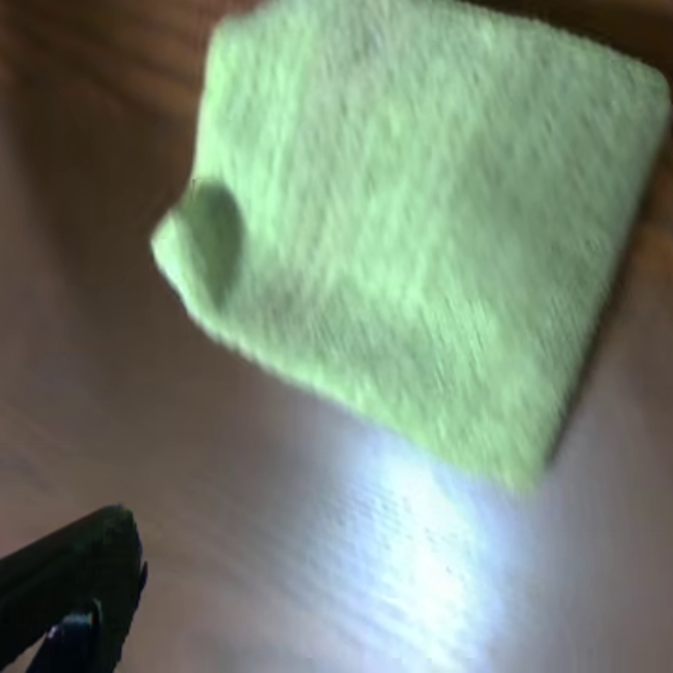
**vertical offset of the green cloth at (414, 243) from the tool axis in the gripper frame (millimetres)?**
22 millimetres up.

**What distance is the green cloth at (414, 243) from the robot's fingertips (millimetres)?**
Approximately 101 millimetres.

